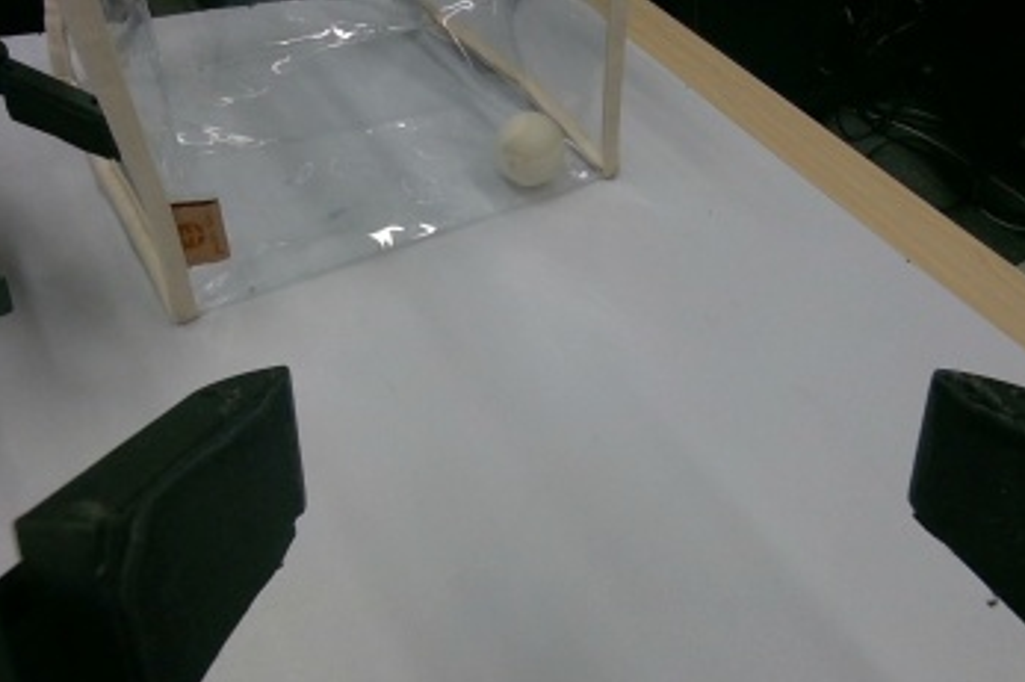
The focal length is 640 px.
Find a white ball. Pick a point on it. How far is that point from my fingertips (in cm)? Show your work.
Where the fingertips would meet: at (602, 387), depth ≈ 11.2 cm
White ball: at (527, 140), depth ≈ 34.5 cm
Forward = object depth − fingertip depth = 34.5 − 11.2 = 23.3 cm
Right of the fingertips ≈ -2.2 cm
Down from the fingertips ≈ -11.9 cm
Straight-line distance = √(forward² + right² + down²) = √(23.3² + (-2.2)² + (-11.9)²) = 26.3 cm
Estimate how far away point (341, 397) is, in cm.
26.9
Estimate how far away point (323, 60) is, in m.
0.423
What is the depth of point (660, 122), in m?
0.430
